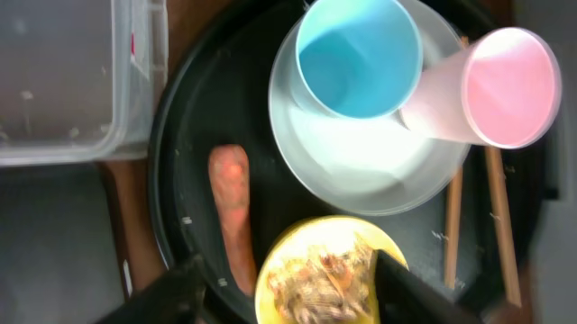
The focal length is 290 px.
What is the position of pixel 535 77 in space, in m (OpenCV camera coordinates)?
(0.173, -0.060, 0.203)

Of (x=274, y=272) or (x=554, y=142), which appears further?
(x=554, y=142)

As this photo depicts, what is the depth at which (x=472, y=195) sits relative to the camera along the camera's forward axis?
0.958 feet

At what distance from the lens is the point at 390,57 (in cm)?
19.6

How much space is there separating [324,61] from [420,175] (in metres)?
0.139

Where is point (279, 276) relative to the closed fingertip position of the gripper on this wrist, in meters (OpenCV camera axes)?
(-0.007, 0.061, 0.147)

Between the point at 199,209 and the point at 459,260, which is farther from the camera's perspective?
the point at 459,260

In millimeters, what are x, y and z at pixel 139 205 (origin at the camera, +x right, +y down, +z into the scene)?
(-120, 35, 234)

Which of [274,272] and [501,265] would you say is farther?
[501,265]

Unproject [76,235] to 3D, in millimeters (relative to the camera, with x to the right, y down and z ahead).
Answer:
(-166, 57, 226)

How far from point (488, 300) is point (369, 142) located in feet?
0.654

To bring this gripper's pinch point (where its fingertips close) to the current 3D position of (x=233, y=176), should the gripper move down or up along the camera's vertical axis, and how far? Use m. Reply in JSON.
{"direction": "up", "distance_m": 0.023}

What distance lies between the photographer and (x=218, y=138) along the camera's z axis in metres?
0.243

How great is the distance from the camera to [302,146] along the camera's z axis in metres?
0.253

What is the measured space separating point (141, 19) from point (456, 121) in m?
0.241

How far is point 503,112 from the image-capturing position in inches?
8.11

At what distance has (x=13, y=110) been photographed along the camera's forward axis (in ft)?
0.690

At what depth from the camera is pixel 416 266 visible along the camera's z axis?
28.5cm

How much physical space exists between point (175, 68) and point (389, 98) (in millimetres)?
157

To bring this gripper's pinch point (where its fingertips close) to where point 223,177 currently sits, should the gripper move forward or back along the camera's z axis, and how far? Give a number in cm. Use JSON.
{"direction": "forward", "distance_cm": 12.0}

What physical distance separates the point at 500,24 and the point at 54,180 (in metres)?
0.427

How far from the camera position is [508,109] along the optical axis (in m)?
0.206

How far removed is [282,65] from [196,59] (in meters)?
0.067

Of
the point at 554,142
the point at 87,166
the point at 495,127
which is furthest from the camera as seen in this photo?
the point at 554,142

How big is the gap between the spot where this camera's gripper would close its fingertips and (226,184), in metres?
0.130

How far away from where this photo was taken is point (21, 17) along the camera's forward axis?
210 mm

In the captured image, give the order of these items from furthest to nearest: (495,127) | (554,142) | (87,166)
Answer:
(554,142), (87,166), (495,127)
